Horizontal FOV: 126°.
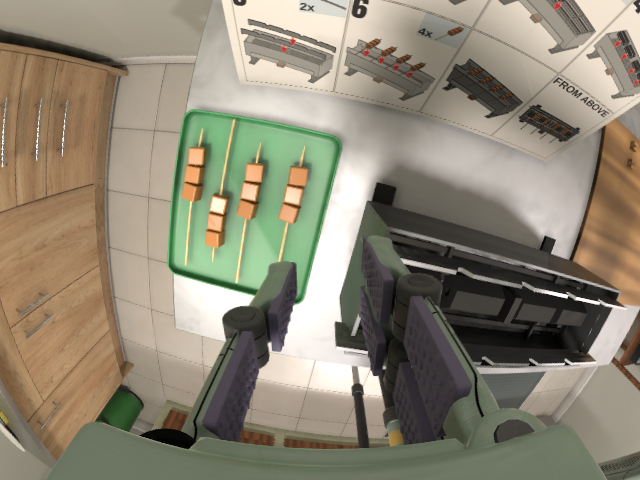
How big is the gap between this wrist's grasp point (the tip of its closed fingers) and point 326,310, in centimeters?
27.5

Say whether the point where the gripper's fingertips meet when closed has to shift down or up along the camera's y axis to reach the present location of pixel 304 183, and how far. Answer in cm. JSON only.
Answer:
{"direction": "up", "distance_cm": 8.7}

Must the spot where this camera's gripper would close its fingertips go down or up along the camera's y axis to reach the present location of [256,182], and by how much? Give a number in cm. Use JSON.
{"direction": "up", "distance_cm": 9.1}

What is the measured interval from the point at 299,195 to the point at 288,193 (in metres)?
0.012

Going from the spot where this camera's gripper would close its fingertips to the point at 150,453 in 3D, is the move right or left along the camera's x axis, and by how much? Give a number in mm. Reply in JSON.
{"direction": "left", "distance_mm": 28}

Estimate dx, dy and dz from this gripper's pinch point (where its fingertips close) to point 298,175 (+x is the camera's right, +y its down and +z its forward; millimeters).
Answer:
(-28, -96, 185)

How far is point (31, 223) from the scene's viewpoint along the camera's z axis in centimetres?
64.4

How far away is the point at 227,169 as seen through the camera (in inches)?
13.02

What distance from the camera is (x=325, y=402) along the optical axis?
4.989 ft

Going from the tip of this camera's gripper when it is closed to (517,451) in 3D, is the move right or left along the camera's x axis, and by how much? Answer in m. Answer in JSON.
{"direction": "right", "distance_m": 0.024}

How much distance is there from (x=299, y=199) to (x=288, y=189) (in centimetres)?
1.7

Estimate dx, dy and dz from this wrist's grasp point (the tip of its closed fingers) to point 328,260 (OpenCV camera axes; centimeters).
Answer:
(0.7, 0.1, 24.1)

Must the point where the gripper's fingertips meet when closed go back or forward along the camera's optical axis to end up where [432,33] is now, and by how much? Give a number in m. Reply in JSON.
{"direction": "forward", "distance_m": 0.060}

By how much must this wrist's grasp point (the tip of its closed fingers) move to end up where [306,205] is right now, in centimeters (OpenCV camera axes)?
(-2.0, -6.6, 21.6)

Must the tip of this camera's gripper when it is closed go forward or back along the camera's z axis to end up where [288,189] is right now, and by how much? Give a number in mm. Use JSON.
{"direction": "forward", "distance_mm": 190}

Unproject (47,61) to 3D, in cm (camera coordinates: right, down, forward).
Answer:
(-88.0, -57.7, 50.7)

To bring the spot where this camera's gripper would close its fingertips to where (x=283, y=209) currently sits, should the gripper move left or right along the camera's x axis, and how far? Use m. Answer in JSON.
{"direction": "left", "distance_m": 0.045}

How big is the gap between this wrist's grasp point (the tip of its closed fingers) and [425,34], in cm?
22.5

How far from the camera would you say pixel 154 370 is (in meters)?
1.492

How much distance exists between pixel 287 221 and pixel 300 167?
0.063 metres
